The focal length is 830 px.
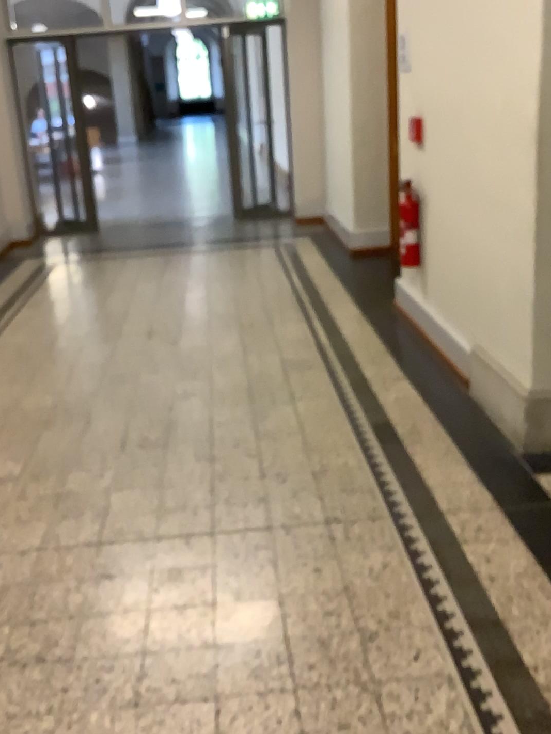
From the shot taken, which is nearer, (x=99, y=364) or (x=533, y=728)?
(x=533, y=728)

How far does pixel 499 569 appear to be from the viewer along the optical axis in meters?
2.66

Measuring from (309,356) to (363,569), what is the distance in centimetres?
220

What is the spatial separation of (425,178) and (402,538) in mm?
2430

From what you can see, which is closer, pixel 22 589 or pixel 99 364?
pixel 22 589

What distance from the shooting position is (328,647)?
2.35 meters

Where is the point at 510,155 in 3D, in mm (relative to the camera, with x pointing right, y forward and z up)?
(930, 3282, 838)

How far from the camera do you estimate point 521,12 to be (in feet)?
9.78

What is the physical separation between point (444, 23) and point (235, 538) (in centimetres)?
267

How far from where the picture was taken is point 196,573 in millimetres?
2723

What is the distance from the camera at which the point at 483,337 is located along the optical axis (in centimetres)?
383

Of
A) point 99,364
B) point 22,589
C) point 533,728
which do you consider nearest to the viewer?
point 533,728

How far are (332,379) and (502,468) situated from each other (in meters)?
1.29

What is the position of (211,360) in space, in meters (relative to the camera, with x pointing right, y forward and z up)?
(-0.37, 4.82, 0.04)

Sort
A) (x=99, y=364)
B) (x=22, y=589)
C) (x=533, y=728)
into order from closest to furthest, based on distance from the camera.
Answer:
(x=533, y=728) → (x=22, y=589) → (x=99, y=364)

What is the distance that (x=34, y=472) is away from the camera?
3516 millimetres

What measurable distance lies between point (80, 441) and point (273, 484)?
103cm

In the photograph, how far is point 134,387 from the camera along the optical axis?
4454 mm

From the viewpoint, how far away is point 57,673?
230cm

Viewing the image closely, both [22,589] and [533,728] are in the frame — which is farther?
[22,589]

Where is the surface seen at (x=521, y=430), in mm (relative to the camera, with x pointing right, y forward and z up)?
(992, 3417, -252)

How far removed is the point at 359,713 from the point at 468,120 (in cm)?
265

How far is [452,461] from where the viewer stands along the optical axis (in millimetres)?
3389
